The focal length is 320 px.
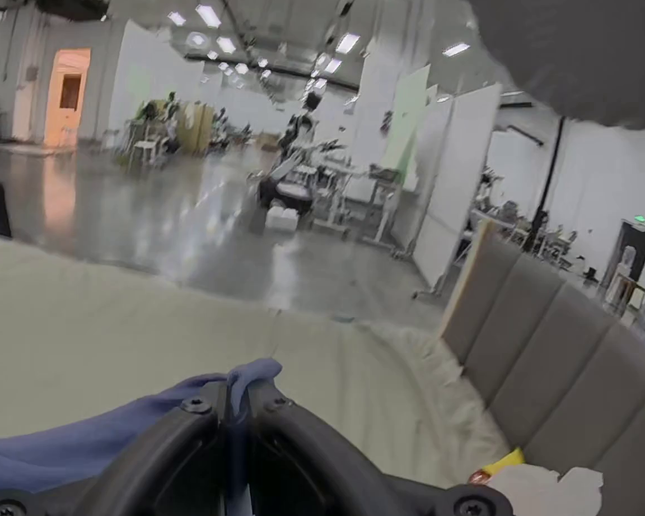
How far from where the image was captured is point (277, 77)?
637.2 centimetres

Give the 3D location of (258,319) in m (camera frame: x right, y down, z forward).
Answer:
(-0.163, 0.161, 0.812)

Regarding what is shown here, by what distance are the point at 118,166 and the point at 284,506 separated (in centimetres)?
561.1

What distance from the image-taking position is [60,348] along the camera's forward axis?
461 mm

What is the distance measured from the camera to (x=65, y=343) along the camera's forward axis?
1.576ft

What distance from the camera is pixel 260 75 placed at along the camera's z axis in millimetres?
6200

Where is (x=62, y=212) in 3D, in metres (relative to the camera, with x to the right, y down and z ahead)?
(-2.397, -0.428, 2.261)

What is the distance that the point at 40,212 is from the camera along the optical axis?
6.920 ft

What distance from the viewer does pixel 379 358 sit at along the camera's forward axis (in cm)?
78.7

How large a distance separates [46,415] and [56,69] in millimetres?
7905

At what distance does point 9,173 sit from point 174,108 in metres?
3.791

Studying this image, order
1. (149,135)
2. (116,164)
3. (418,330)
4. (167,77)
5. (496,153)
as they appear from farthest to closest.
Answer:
(496,153)
(167,77)
(149,135)
(116,164)
(418,330)

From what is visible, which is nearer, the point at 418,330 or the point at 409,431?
the point at 409,431

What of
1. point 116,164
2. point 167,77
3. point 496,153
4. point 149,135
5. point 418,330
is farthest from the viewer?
point 496,153

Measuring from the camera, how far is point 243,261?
2.346 meters

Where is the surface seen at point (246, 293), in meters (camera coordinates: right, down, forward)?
(-0.460, 0.223, 1.906)

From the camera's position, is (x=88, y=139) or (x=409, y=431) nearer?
(x=409, y=431)

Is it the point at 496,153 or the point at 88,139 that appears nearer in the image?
the point at 88,139

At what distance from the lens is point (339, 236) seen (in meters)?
3.654

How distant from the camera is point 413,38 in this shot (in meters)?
4.854

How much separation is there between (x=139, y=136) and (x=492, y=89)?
5.815 meters

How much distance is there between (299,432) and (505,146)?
9.588m

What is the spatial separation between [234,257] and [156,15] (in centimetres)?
693.1
